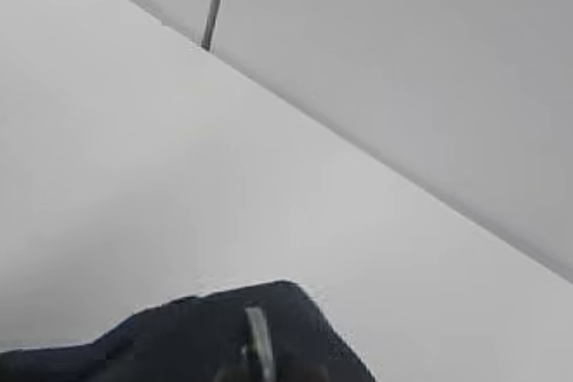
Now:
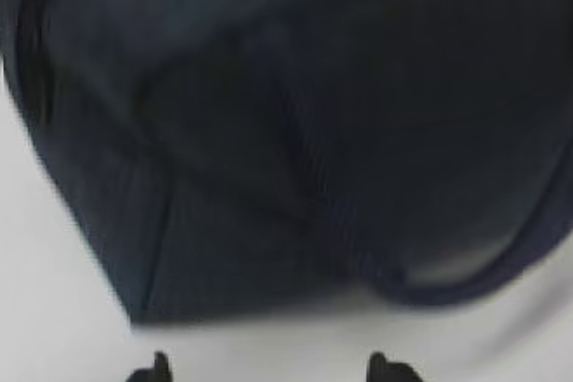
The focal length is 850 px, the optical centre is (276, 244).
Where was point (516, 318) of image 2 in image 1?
out of view
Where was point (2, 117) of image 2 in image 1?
out of view
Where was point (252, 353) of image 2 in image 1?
out of view
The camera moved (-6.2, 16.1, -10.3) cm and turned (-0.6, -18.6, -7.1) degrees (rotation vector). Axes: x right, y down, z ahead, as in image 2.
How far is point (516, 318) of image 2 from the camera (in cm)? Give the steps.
In image 1: out of view, so can't triangulate
Estimated depth ≈ 38.6 cm
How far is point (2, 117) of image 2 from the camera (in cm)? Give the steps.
In image 1: out of view, so can't triangulate
Estimated depth ≈ 45.4 cm
